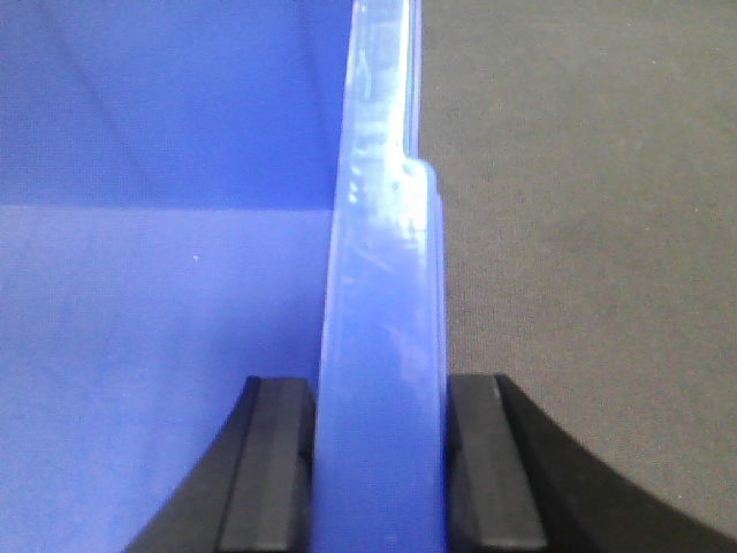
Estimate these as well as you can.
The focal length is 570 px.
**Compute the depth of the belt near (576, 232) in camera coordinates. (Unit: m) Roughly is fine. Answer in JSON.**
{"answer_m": 0.53}

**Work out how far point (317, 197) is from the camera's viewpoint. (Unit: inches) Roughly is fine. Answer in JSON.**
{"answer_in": 12}

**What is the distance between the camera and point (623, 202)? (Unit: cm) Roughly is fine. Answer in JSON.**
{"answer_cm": 55}

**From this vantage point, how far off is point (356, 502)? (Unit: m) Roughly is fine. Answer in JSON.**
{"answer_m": 0.09}

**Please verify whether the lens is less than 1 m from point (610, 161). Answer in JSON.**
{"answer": true}

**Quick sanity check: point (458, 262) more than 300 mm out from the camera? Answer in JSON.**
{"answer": true}

